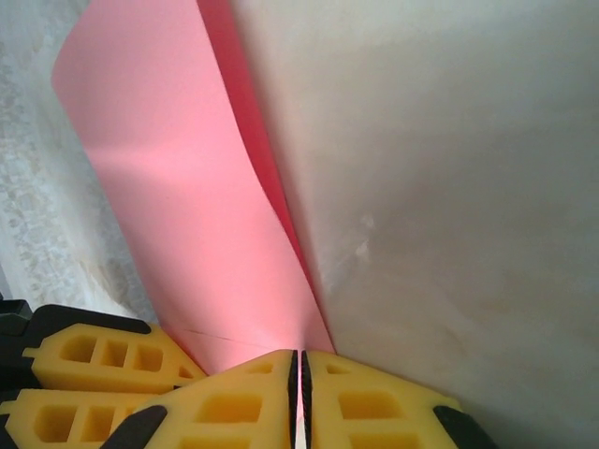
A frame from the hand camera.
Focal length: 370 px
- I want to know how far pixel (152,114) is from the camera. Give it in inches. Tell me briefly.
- 3.9 inches, roughly.
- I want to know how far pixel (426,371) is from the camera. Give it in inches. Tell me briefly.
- 2.8 inches, roughly.
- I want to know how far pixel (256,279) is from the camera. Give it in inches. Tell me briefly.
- 3.7 inches, roughly.
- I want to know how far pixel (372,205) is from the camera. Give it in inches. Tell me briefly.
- 2.7 inches, roughly.
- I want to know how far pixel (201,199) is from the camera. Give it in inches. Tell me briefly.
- 3.8 inches, roughly.
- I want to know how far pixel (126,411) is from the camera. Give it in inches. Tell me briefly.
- 4.6 inches, roughly.
